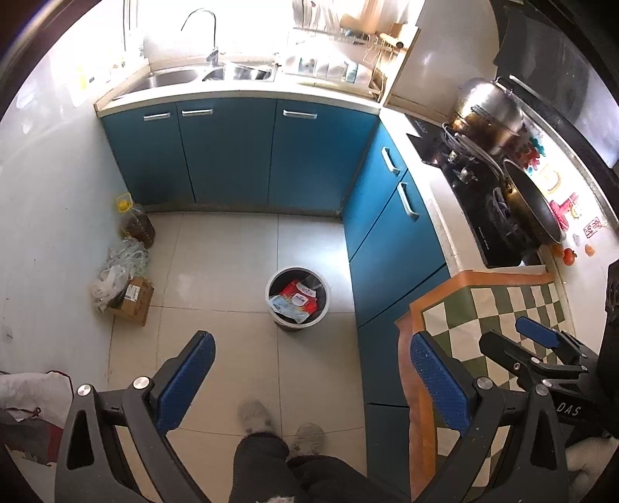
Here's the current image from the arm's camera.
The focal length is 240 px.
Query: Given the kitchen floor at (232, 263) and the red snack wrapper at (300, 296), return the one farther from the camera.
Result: kitchen floor
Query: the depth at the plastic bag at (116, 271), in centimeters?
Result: 75.1
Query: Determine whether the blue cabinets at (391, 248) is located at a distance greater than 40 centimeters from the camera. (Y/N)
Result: Y
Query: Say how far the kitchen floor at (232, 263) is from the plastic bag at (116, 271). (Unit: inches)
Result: 23.2
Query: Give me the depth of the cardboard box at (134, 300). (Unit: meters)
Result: 0.822
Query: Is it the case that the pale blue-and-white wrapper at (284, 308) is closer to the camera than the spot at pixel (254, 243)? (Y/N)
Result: Y
